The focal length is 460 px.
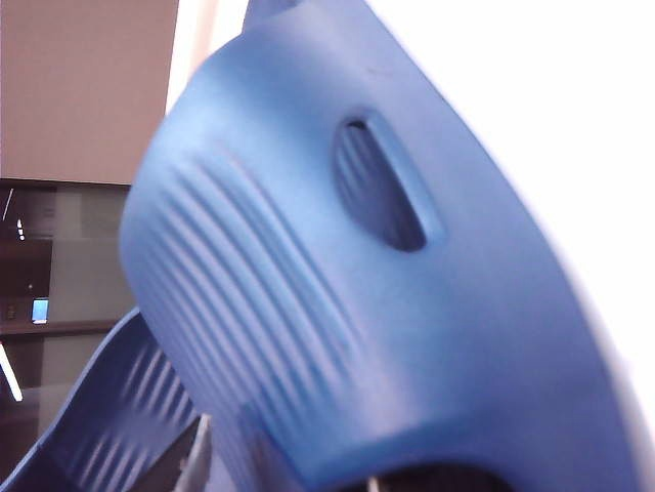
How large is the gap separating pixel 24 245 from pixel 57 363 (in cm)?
66.1

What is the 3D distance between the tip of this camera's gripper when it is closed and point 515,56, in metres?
0.100

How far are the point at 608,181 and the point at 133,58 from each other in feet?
1.858

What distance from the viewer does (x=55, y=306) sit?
7.858 feet

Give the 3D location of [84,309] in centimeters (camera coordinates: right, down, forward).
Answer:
(-130.2, 33.7, 244.8)

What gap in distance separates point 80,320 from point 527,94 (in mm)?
2708

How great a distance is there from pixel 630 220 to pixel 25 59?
599mm

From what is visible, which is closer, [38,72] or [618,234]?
[618,234]

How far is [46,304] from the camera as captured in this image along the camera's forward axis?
2.376 metres

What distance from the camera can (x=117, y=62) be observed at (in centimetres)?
53.6

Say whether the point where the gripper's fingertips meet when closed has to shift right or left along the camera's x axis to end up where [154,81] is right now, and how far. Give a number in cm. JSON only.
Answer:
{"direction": "left", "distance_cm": 21.0}

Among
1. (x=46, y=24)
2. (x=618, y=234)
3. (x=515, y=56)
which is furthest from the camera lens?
(x=46, y=24)

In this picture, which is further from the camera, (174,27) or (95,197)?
(95,197)

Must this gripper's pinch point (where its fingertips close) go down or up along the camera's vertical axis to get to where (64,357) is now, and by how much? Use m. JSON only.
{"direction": "down", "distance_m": 0.519}

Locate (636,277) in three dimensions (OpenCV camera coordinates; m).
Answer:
(0.055, 0.006, 0.086)

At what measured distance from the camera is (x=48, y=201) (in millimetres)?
2613

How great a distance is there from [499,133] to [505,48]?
0.021 metres

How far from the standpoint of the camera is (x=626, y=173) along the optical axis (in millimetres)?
88

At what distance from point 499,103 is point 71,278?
2772 mm

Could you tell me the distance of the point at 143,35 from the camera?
1.701 ft

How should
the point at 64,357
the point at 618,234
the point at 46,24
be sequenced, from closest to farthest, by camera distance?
the point at 618,234 < the point at 46,24 < the point at 64,357

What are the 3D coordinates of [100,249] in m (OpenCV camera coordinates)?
(-1.300, 0.029, 2.614)

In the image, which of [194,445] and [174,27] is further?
[174,27]

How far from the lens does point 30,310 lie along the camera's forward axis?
7.663ft

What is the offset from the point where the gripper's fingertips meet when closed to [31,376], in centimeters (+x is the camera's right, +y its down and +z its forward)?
(-142.6, 59.0, 212.1)

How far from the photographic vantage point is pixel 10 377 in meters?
2.169

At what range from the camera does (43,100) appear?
0.547 m
